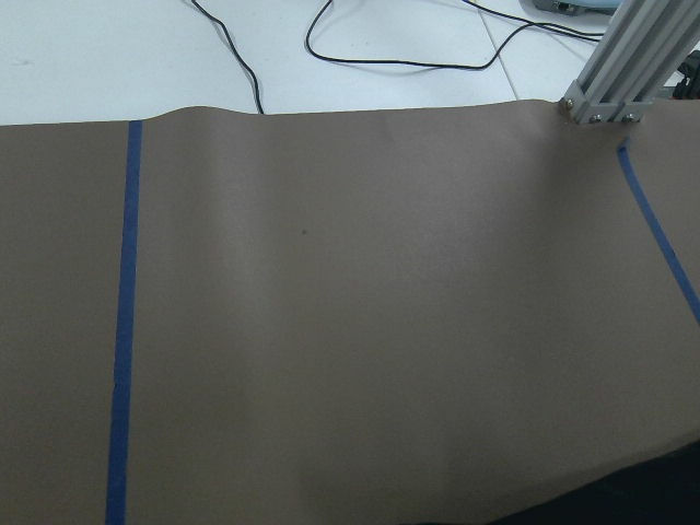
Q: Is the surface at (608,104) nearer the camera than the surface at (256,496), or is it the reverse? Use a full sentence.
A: Out of the surface at (608,104) and the surface at (256,496), closest to the camera is the surface at (256,496).
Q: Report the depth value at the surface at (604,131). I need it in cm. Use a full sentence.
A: The depth of the surface at (604,131) is 44.7 centimetres.
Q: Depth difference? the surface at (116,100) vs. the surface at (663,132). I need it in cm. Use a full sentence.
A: The surface at (116,100) is farther from the camera than the surface at (663,132) by 9.3 centimetres.
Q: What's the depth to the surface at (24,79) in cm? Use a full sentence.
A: Measured from the camera, the surface at (24,79) is 54.8 centimetres away.
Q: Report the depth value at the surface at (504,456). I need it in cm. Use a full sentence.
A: The surface at (504,456) lies at roughly 30.7 centimetres from the camera.
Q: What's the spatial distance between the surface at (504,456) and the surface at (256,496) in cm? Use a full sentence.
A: From the surface at (504,456) to the surface at (256,496) it is 14.8 centimetres.
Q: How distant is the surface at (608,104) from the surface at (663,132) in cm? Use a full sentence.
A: The distance of the surface at (663,132) from the surface at (608,104) is about 7.1 centimetres.
